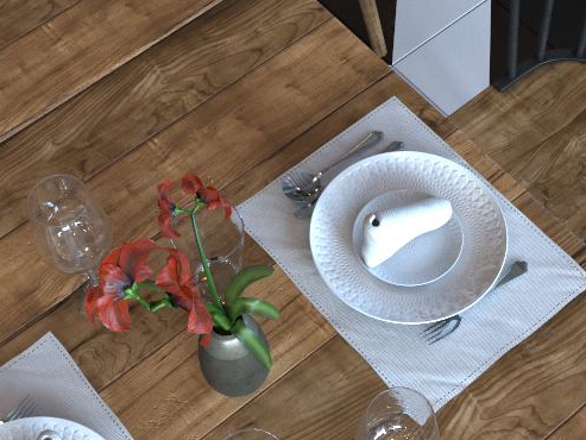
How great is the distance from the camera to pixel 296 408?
1160mm

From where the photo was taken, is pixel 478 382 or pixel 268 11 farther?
pixel 268 11

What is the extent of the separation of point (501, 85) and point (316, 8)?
41 centimetres

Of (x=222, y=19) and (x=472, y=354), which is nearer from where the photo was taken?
(x=472, y=354)

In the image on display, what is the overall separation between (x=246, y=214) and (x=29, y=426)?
1.17ft

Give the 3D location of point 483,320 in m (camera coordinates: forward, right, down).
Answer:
(1.20, 0.22, 0.12)

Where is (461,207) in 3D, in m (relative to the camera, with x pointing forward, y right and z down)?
(1.27, 0.20, -0.01)

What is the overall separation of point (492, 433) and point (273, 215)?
366 millimetres

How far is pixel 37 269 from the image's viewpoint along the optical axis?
1.26 meters

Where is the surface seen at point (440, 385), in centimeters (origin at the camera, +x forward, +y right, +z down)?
(117, 16, 18)

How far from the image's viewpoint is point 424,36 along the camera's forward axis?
2385 millimetres

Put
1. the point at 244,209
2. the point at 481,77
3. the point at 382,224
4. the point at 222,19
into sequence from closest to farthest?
the point at 382,224 → the point at 244,209 → the point at 222,19 → the point at 481,77

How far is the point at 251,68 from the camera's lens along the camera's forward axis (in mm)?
1398

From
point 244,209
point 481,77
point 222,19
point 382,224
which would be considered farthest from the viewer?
point 481,77

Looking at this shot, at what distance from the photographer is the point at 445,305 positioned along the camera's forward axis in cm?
121

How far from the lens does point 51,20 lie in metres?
1.45

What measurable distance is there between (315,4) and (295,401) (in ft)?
1.88

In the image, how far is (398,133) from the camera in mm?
1336

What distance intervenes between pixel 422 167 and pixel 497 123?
430 millimetres

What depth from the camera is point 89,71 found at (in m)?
1.41

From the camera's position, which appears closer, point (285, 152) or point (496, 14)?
point (285, 152)

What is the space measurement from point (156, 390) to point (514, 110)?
0.81m

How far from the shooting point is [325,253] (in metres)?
1.24
